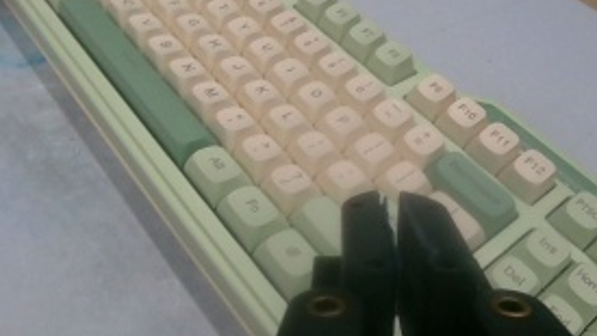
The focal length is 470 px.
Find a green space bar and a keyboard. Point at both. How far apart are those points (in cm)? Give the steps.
Green space bar: at (157, 105), depth ~ 18.9 cm
Keyboard: at (263, 105), depth ~ 19.8 cm
Gap in the image plane ~ 4.1 cm
Depth gap = 19.8 - 18.9 = 0.9 cm
Total distance = sqrt(gap in the image plane**2 + depth gap**2) = sqrt(4.1**2 + 0.9**2) = 4.2 cm
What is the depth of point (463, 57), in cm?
30.5
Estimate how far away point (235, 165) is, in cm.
17.7
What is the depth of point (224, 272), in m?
0.160
